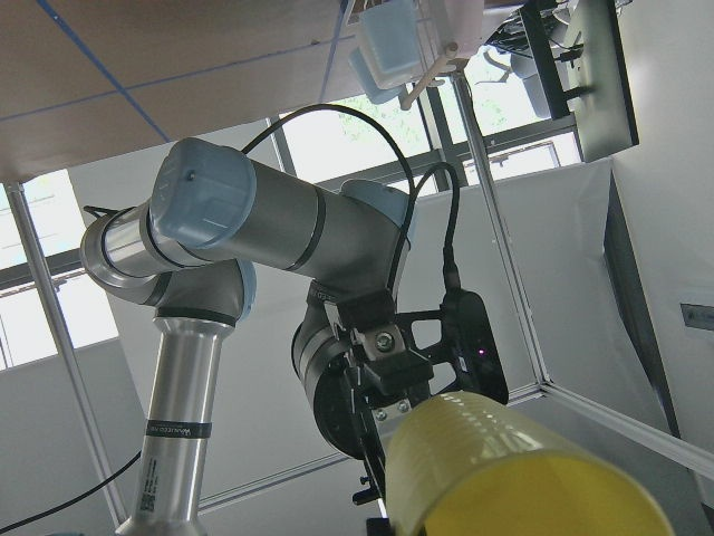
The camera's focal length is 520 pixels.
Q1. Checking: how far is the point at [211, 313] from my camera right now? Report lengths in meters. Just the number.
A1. 0.608

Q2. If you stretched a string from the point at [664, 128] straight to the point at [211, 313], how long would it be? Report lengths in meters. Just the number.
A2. 2.480

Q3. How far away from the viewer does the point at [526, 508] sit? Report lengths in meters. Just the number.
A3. 0.163

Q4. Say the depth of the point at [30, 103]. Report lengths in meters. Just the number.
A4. 0.854

